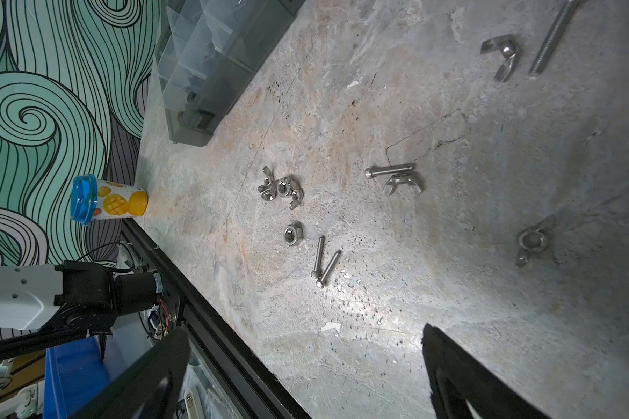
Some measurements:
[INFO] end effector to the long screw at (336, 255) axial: 10.6 cm
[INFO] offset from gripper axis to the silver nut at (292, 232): 0.8 cm to the left, 4.2 cm down
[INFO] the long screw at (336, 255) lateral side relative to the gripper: right
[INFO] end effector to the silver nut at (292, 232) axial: 14.5 cm
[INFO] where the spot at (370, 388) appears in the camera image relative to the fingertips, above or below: below
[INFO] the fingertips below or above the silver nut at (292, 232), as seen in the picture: below
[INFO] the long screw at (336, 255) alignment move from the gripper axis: 3.2 cm to the right, 4.0 cm down
